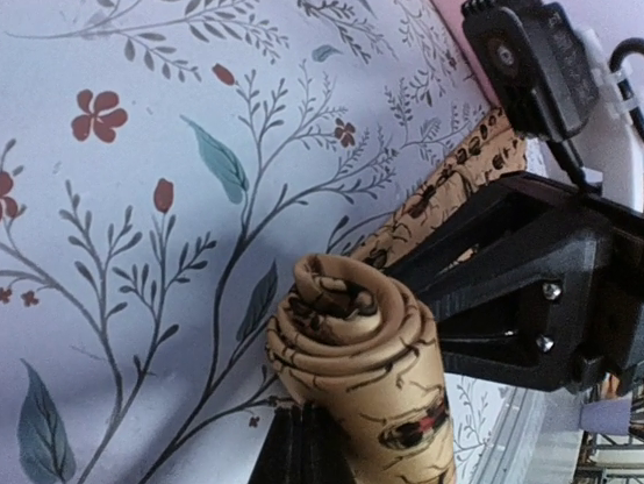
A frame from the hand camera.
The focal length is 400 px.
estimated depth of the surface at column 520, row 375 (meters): 0.13
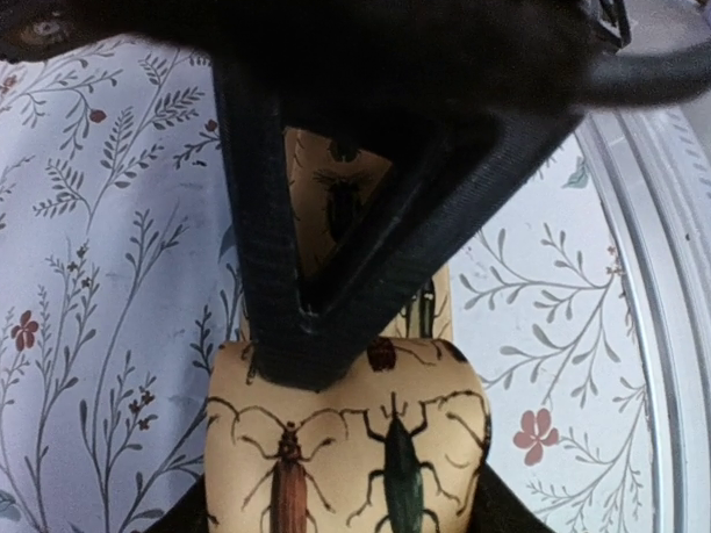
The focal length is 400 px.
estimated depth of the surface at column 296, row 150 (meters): 0.11
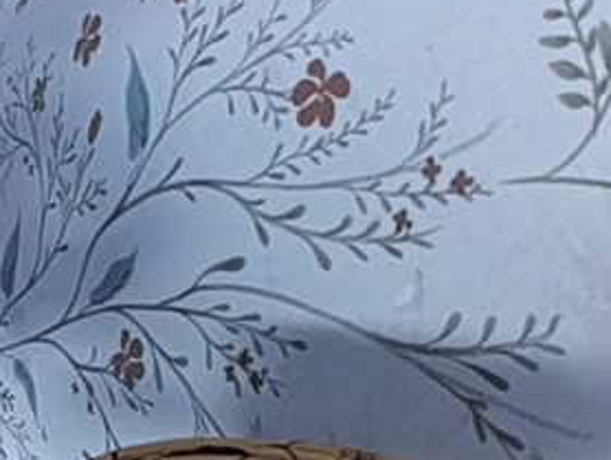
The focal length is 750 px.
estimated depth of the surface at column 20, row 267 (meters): 0.24
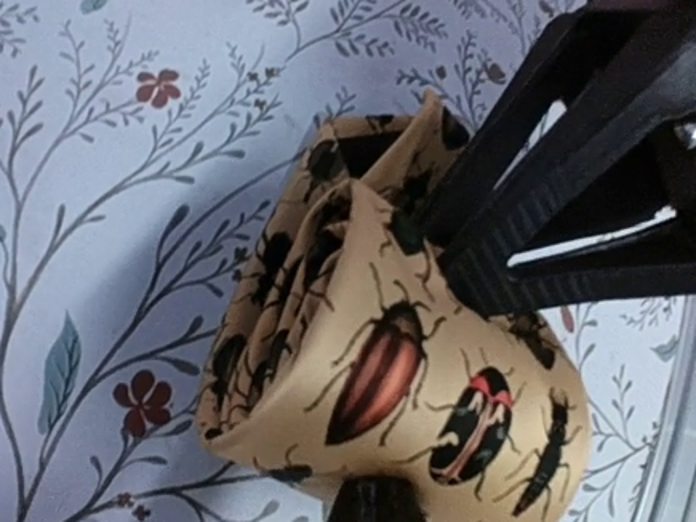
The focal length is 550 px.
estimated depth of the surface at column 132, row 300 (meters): 0.13
